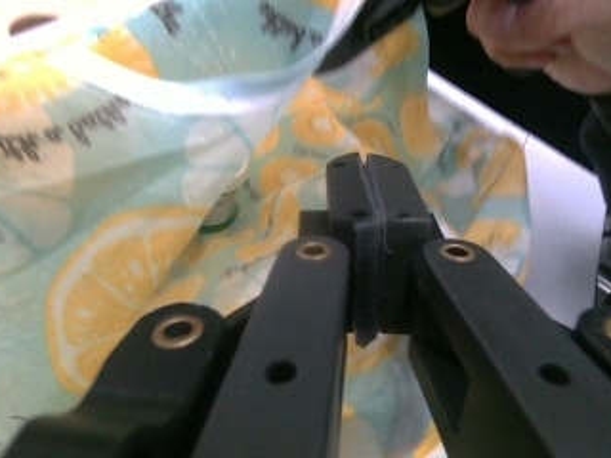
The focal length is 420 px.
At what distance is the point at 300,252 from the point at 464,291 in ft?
0.101

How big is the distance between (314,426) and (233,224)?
240 mm

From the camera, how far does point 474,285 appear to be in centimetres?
6.8

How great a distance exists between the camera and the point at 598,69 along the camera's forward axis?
169 mm

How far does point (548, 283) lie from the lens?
0.342 metres

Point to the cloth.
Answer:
[73,287]

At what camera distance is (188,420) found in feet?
0.159

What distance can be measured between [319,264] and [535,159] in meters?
0.443

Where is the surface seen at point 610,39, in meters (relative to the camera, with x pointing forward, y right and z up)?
(0.149, 0.116, 0.072)

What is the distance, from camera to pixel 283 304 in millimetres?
65

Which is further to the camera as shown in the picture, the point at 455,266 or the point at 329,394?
the point at 455,266

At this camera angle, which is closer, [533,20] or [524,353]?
[524,353]

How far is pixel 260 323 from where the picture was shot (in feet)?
0.201

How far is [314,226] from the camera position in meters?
0.097

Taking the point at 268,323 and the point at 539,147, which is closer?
the point at 268,323

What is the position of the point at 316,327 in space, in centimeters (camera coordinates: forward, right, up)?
(6.1, 0.2, -1.4)

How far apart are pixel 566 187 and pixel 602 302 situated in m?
0.132

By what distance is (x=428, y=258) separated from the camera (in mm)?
75
